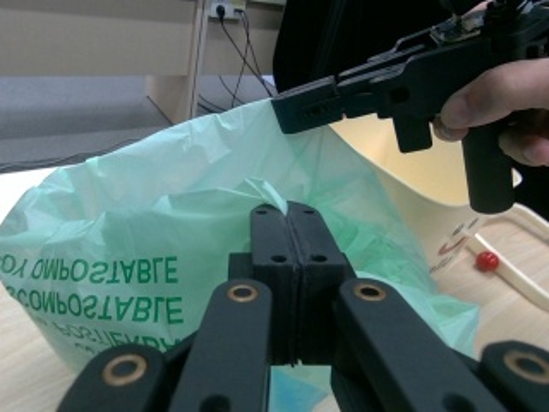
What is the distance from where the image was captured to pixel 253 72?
1.791 metres

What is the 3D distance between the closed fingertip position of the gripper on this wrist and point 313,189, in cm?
12.8

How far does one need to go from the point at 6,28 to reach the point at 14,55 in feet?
0.308

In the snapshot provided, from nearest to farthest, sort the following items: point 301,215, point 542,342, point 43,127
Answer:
point 301,215 < point 542,342 < point 43,127

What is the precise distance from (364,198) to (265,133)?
2.96 inches

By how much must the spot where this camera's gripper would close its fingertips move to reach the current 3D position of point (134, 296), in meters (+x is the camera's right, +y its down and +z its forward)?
(-0.059, 0.029, 0.032)

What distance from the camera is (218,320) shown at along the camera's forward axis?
0.064 m

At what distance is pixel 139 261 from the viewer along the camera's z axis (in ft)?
0.481

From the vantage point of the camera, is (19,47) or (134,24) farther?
(134,24)

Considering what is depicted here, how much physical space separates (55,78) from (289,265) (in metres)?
2.521

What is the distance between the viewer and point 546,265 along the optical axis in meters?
0.526

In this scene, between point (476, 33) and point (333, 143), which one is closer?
point (476, 33)

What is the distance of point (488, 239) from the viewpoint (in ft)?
1.781

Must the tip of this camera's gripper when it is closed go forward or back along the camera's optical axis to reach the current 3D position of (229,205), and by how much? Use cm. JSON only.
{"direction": "forward", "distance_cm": 2.7}

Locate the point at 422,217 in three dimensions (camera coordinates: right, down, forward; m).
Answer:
(0.117, 0.009, 0.302)

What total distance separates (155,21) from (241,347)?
1.705 meters

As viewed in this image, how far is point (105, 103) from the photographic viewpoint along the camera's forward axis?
2.004 metres

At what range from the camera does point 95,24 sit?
137.1cm

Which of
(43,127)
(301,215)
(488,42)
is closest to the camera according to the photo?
(301,215)

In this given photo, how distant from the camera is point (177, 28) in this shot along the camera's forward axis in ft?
5.131

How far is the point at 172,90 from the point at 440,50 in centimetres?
192.0

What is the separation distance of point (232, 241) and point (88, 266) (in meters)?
0.065

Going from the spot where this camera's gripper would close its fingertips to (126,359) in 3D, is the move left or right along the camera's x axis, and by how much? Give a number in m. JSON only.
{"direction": "left", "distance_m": 0.025}

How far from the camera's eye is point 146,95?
2221 millimetres

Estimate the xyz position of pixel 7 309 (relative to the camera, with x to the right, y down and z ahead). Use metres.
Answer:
(-0.212, 0.083, 0.281)

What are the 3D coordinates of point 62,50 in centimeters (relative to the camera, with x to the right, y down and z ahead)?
(-80.5, -59.0, 135.9)

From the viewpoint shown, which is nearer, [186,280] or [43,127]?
[186,280]
